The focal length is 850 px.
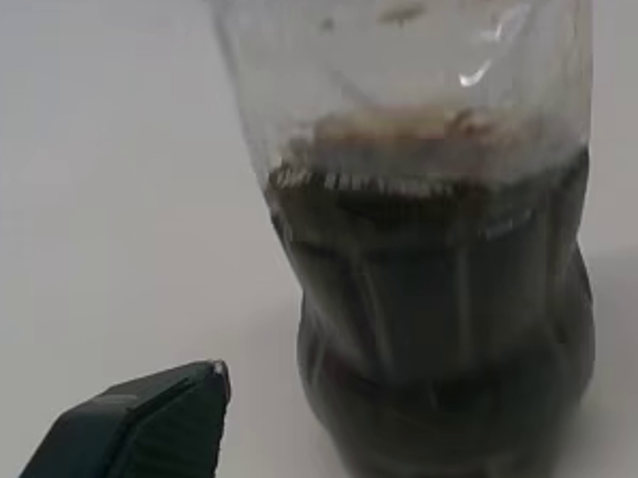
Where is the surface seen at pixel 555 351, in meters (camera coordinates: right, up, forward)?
(0.046, -0.022, 0.158)

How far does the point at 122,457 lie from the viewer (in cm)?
7.3

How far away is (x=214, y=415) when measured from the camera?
9.8 cm

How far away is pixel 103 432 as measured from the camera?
0.075m

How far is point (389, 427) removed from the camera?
0.157m

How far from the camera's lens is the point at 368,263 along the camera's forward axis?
135 millimetres

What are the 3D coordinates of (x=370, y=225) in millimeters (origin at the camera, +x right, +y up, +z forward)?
(8, 2, 131)

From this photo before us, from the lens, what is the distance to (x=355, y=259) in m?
0.136

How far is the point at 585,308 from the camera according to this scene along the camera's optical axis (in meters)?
0.173

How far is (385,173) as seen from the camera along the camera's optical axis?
0.421 feet

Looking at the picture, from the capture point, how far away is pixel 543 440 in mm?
164

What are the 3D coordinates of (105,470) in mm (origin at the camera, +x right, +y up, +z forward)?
(-17, -19, 71)
